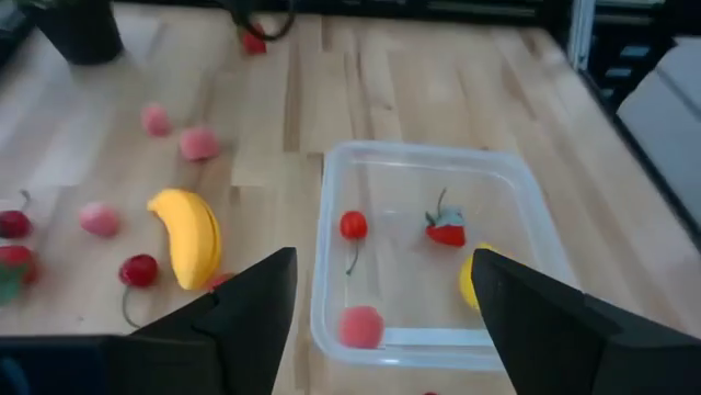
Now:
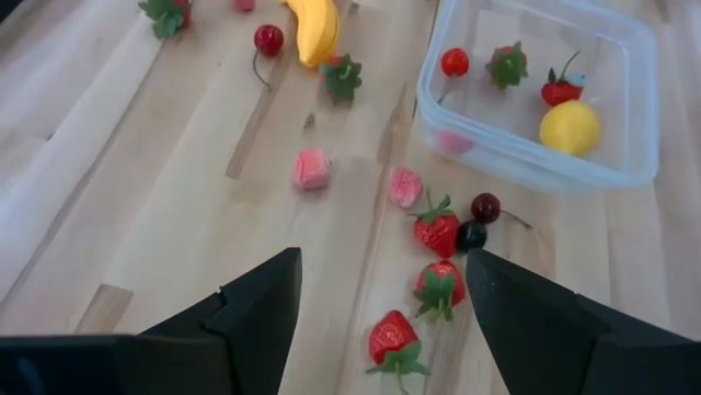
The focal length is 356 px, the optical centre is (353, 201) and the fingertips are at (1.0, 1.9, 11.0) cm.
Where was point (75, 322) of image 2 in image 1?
out of view
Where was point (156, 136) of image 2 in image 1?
out of view
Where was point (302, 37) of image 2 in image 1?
[178, 259]
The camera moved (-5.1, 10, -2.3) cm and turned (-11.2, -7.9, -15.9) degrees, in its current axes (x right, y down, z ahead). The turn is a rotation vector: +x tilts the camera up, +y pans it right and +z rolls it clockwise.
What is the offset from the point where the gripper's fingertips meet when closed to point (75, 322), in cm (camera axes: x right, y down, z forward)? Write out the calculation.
Same point in image 1: out of view, so can't triangulate
Depth ≈ 22.1 cm
Right of the camera ≈ -17.6 cm
Down from the camera ≈ 7.6 cm
From the fingertips = (right, down, depth) - fingertips = (-17.6, 7.6, 22.1) - (1.0, 1.9, 11.0) = (-18.6, 5.7, 11.1) cm
Between the fingers? no
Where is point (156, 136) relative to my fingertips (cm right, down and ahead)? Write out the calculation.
Same point in image 1: out of view, so can't triangulate
Depth ≈ 27.5 cm
Right of the camera ≈ -15.4 cm
Down from the camera ≈ -5.1 cm
From the fingertips = (right, down, depth) - fingertips = (-15.4, -5.1, 27.5) - (1.0, 1.9, 11.0) = (-16.4, -7.0, 16.5) cm
Between the fingers? no
